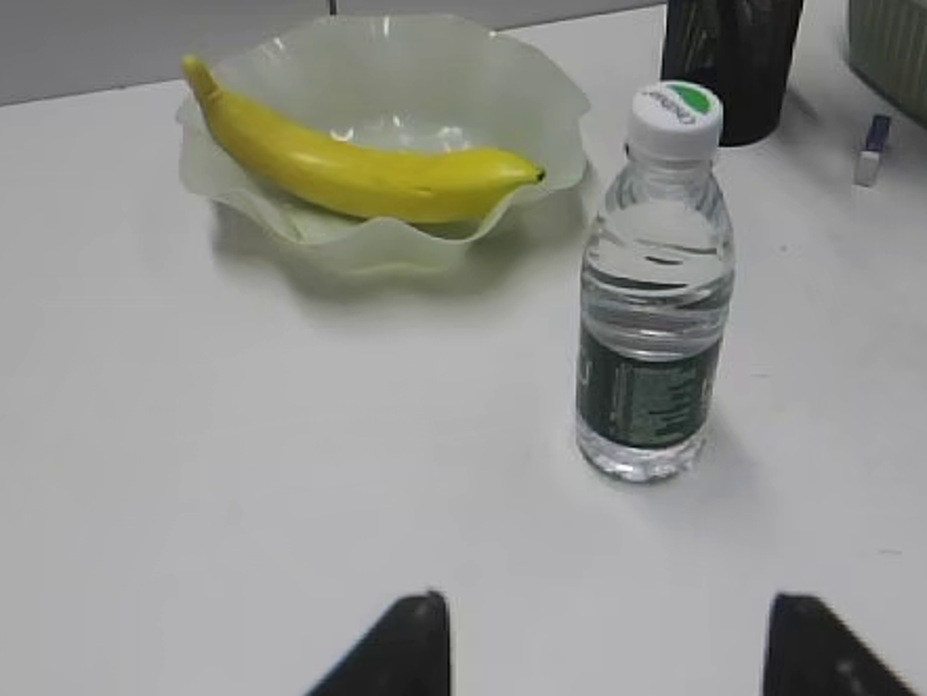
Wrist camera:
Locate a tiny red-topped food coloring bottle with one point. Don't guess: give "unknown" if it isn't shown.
unknown
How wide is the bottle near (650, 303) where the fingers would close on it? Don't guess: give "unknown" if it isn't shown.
5.7 cm
